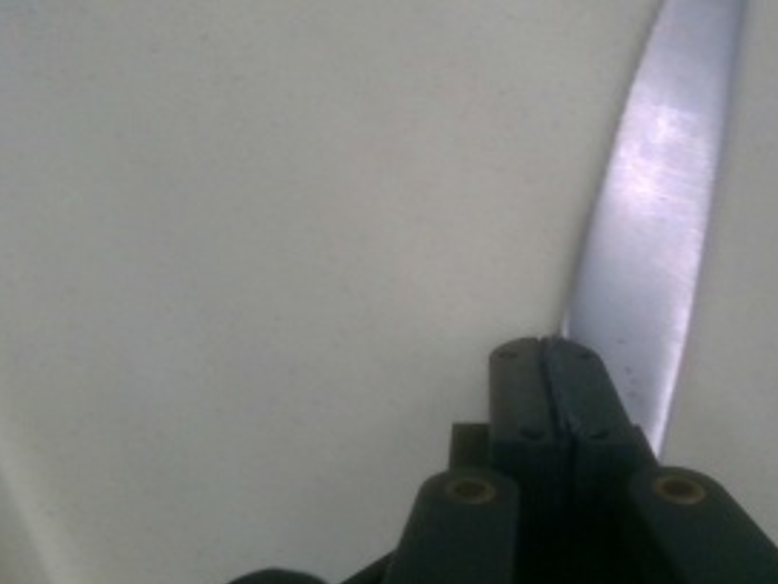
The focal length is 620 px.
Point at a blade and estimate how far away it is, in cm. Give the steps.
Location: (636, 273)
Endpoints: (597, 202), (706, 227)
Size in pixels = sqrt((706 - 597)^2 + (227 - 202)^2) = 112 px
Real size ≈ 2.0 cm
Depth = focal length * real size / size in pixels = 620 * 2.0 / 112 = 11.1 cm
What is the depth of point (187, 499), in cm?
11.9
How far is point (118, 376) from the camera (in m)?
0.120
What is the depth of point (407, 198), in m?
0.116
